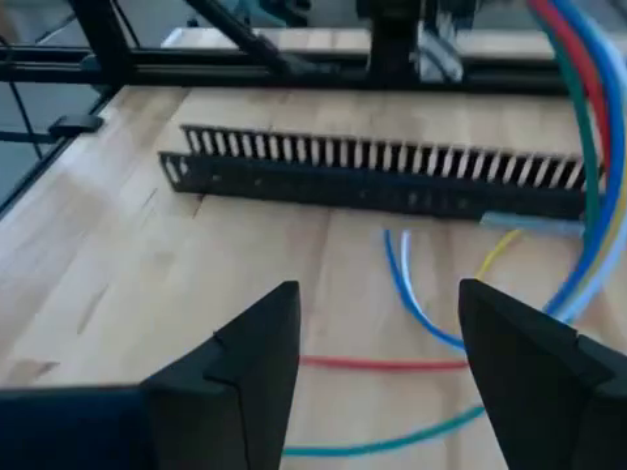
Input: How far is pixel (278,166) from me, looking through this camera? Use centimeters. Round it.
Output: 37 centimetres
Input: Estimate the distance that separates pixel (497,247) and pixel (162,324). Use centimeters. Round it.
Output: 27 centimetres
Input: Which is closest to the camera between pixel (412,47) and pixel (289,287)?
Output: pixel (289,287)
Input: When you look at this photo, can you tell me which of the two, pixel (162,324) or pixel (427,64), is positioned farther away from the camera that took it?
Output: pixel (427,64)
Input: Along the viewing direction, how far away is pixel (363,71)? Use centimeters. Round it.
Output: 52 centimetres
